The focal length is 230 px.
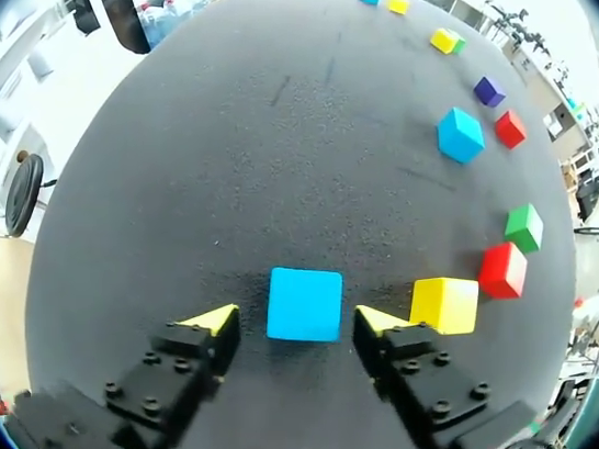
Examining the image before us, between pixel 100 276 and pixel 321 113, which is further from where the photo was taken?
pixel 321 113

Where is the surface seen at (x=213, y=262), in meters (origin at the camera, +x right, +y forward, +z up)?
(-0.048, 0.122, -0.022)

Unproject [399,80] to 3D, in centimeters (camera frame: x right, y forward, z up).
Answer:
(10.1, 18.3, 14.4)

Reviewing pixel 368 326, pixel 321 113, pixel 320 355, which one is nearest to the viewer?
pixel 368 326

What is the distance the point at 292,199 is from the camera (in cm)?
13.6

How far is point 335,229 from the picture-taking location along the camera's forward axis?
0.134 metres

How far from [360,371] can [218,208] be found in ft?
0.420

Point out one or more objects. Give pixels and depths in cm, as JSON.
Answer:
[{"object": "blue cube", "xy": [306, 303], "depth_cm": 9.5}]

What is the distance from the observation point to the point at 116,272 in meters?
0.112

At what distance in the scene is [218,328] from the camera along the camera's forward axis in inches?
3.24

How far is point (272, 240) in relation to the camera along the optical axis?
0.129 metres

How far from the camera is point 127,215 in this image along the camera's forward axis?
0.123 meters

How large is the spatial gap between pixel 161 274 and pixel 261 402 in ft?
0.309

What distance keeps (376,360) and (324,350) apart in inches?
1.77

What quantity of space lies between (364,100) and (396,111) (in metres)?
0.029

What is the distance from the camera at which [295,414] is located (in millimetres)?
101

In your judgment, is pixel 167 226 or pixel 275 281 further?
pixel 167 226

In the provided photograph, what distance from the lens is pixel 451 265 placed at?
135 millimetres
